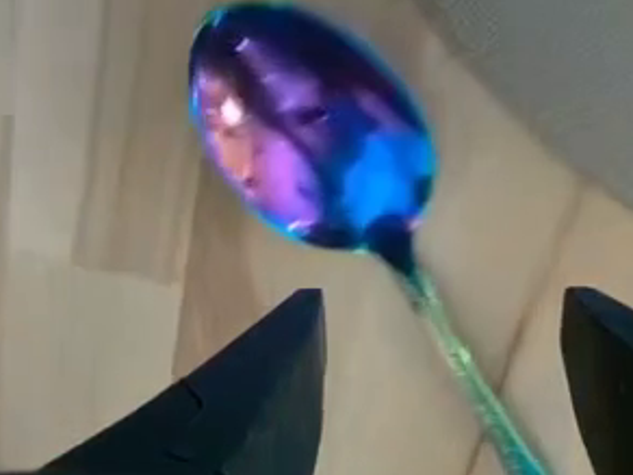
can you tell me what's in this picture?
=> a shiny spoon with purple, blue and green colours lies on a light wooden surface between two dark gripper fingers, with something grey and textured in the top right corner.
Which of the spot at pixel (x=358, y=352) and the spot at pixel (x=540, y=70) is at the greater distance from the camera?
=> the spot at pixel (x=358, y=352)
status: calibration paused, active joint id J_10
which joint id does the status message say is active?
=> the active joint id is J_10.
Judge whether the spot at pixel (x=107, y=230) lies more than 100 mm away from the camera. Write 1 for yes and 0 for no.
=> 1
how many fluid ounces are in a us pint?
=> there are 16 us fluid ounces in a us pint.
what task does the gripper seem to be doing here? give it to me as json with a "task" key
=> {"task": "reaching to pick up a spoon"}
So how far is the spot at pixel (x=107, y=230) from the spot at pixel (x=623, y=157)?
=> about 136 mm
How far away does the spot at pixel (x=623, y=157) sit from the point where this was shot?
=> about 165 mm
